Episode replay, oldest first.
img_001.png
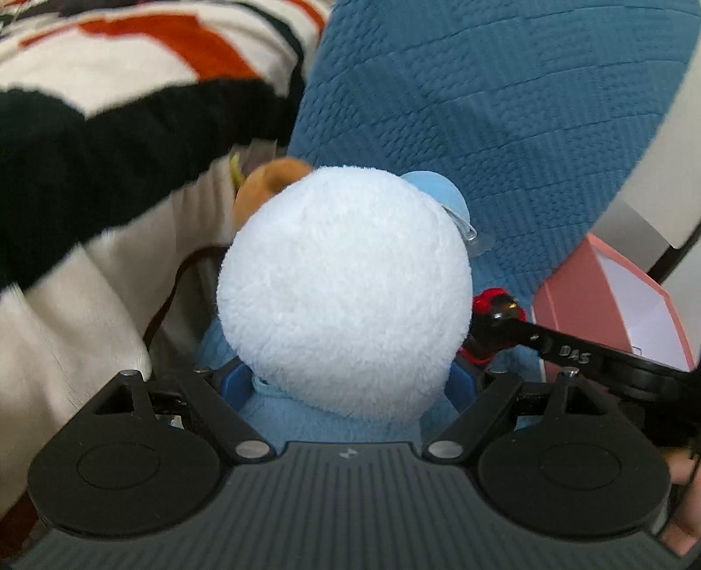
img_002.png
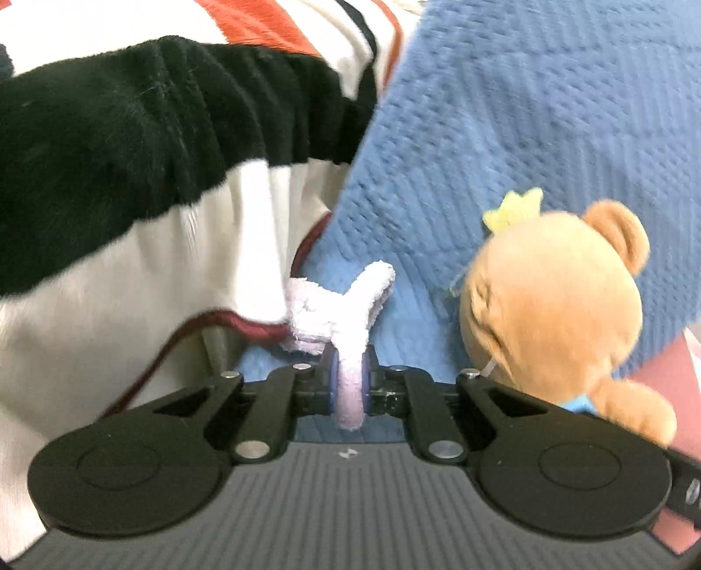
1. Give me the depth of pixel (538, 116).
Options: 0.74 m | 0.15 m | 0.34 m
0.15 m
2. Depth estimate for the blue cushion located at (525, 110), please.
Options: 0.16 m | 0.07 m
0.16 m
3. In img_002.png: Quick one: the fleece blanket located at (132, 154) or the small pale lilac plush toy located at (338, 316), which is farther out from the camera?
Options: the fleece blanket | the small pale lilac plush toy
the small pale lilac plush toy
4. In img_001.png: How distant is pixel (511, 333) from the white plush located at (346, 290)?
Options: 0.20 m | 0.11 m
0.20 m
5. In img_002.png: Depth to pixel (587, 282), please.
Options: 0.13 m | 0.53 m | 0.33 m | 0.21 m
0.13 m
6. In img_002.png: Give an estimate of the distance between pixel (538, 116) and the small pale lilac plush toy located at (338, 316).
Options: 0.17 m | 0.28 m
0.17 m
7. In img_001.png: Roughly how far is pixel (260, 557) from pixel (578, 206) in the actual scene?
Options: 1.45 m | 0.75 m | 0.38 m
0.38 m
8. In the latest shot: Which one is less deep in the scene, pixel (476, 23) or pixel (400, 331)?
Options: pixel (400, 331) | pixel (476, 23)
pixel (476, 23)
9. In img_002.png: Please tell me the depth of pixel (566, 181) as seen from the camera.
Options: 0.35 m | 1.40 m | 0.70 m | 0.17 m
0.17 m
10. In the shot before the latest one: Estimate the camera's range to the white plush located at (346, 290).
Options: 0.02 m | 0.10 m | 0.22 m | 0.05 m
0.10 m
